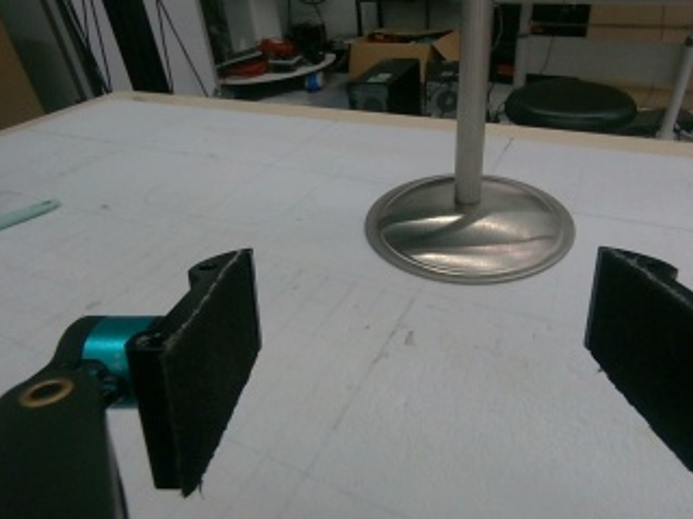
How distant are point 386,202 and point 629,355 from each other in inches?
11.39

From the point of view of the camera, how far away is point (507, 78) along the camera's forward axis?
274.6 centimetres

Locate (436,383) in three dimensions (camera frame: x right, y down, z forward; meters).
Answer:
(0.043, 0.060, 0.224)

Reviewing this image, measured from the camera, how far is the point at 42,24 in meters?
1.949

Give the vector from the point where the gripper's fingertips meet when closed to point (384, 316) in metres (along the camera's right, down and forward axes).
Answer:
(0.006, 0.026, 0.154)

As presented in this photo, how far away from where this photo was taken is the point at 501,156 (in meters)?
0.427

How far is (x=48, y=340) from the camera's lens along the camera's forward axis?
0.917 ft

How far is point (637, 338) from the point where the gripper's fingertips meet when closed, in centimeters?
4.8

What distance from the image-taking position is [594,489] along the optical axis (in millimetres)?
174

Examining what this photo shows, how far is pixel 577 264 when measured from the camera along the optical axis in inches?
11.29

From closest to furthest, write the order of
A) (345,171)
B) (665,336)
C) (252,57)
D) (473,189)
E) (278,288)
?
(665,336)
(278,288)
(473,189)
(345,171)
(252,57)

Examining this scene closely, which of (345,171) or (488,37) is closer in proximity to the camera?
(488,37)

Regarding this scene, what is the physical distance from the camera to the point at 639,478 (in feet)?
0.575

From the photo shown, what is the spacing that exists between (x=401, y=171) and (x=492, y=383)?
9.54 inches

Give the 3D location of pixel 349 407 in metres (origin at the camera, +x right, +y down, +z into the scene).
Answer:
(0.002, 0.069, 0.219)

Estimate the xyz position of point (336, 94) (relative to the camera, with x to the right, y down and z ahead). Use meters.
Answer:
(-0.057, -1.019, 2.897)

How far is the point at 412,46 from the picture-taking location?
2.529 meters

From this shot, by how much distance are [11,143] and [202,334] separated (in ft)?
2.138

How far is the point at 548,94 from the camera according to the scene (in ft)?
3.916

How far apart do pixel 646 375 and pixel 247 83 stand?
10.114 ft

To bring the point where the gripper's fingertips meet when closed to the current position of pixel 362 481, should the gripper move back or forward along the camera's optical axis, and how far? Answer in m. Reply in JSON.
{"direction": "forward", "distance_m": 0.077}

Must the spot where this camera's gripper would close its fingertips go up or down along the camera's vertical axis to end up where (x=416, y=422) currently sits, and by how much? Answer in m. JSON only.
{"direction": "down", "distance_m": 0.066}

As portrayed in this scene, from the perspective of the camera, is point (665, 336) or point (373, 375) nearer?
point (665, 336)

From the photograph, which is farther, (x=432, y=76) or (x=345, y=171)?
(x=432, y=76)

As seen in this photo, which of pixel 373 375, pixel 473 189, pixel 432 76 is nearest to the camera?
pixel 373 375

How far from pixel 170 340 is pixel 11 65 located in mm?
2125

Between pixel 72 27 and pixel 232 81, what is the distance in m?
1.662
